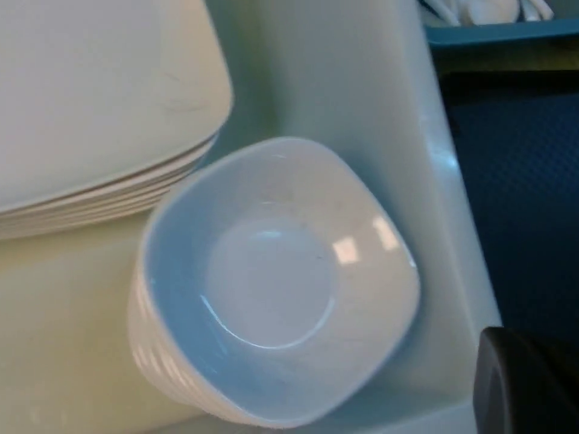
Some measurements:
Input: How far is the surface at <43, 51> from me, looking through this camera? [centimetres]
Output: ~31.8 centimetres
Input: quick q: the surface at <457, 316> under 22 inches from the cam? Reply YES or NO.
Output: YES
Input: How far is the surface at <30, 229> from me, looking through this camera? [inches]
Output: ~11.9 inches
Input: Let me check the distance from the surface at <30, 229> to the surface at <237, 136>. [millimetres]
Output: ~163 millimetres
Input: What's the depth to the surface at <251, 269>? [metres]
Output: ~0.280 metres
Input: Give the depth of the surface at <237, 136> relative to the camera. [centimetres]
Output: ~41.1 centimetres
